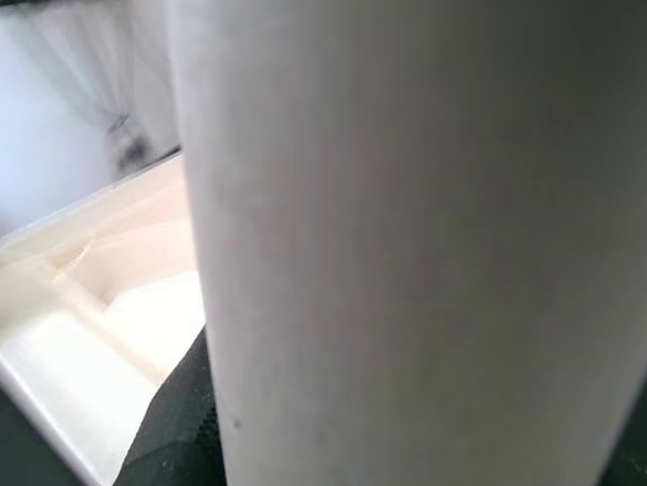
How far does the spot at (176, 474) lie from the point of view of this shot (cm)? 6.1 cm
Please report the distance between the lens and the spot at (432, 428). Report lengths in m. 0.057 m
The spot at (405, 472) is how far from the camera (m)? 0.060 m
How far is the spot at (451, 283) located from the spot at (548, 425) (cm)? 2.5 cm
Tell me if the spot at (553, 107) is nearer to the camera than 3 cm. no
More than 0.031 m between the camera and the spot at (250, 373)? yes
